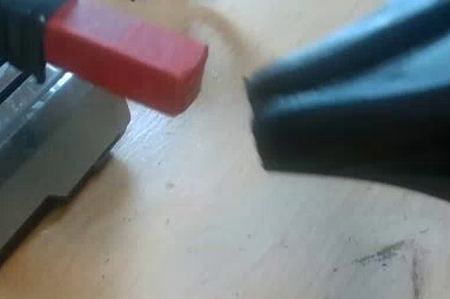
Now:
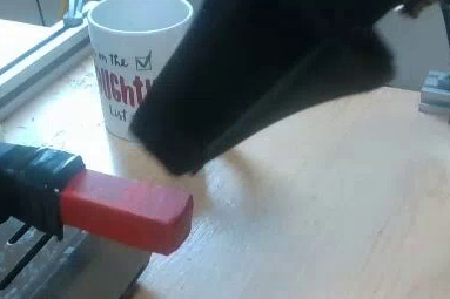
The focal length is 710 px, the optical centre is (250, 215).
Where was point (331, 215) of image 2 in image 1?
hidden
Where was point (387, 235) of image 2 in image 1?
hidden
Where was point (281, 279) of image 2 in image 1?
hidden
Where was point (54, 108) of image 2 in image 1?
out of view
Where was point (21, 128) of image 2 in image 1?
out of view
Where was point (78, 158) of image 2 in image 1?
out of view
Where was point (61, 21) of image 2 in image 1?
out of view
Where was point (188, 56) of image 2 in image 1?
out of view
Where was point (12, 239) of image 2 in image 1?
out of view
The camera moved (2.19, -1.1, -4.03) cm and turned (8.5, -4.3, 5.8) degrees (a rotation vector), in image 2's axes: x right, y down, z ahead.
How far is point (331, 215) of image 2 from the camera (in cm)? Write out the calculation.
Same point in image 1: hidden, so can't triangulate
Depth by eye ≈ 49.9 cm
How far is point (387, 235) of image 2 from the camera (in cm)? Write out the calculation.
Same point in image 1: hidden, so can't triangulate
Depth by eye ≈ 48.1 cm
